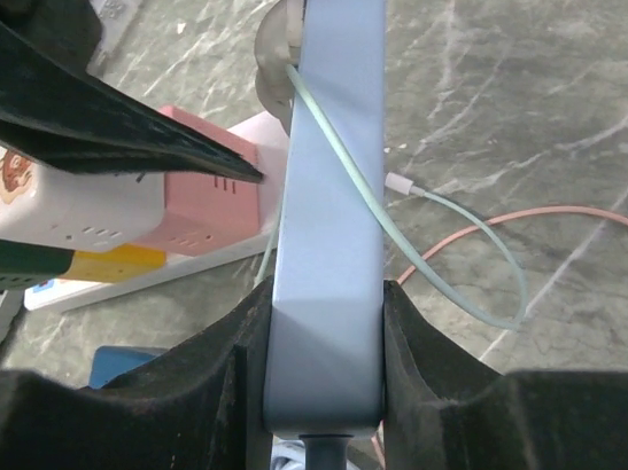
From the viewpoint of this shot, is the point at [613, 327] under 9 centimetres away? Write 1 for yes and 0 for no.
0

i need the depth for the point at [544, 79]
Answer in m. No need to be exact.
0.26 metres or so.

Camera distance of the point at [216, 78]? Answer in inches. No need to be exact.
The camera is 16 inches from the point at [216, 78].

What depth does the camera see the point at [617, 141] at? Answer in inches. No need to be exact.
I'd say 9 inches.

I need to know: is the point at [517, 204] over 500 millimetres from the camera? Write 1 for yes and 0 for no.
0

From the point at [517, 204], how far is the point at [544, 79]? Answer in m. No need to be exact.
0.07 metres

